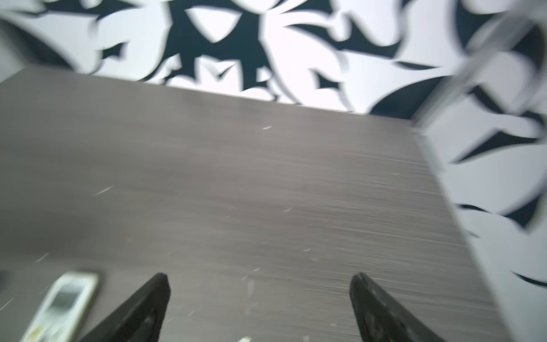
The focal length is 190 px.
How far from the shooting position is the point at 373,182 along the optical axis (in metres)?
0.407

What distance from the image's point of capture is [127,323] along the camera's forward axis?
2.53 inches

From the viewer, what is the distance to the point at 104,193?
0.351 metres

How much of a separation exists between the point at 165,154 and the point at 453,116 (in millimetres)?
693

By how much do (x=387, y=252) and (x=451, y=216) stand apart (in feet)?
0.556

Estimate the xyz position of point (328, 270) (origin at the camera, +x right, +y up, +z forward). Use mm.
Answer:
(107, -146, 303)

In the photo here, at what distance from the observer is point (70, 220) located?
32.0 cm

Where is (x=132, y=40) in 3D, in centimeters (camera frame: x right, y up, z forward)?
(-34.6, 33.5, 51.4)

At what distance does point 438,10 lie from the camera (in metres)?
0.388

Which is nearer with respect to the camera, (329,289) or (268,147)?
(329,289)

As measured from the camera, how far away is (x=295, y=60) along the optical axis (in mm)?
493

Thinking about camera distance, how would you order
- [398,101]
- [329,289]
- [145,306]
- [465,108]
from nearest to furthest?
1. [145,306]
2. [329,289]
3. [465,108]
4. [398,101]

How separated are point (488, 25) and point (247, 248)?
63.7cm

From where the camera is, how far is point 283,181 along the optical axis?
0.392 m

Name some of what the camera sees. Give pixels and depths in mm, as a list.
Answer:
- remote control [63,305]: 258 mm

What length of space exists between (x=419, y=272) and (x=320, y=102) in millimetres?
436

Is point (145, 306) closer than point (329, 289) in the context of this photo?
Yes

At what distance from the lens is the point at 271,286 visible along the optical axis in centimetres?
28.6
